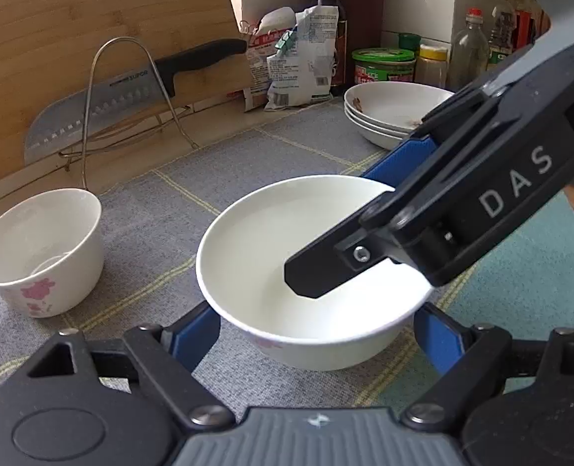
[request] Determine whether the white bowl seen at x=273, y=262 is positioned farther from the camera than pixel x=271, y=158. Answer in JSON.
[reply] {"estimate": false}
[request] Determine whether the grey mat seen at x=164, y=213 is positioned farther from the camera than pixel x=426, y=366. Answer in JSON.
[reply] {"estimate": true}
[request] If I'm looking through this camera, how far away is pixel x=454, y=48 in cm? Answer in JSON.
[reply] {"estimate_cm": 51.4}
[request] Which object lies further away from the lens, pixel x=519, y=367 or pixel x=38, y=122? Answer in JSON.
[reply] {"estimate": "pixel x=38, y=122"}
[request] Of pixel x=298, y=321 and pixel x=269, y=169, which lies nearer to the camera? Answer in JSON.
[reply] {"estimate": "pixel x=298, y=321"}
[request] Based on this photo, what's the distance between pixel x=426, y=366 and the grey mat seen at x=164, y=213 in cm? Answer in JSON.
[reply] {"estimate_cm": 24.7}
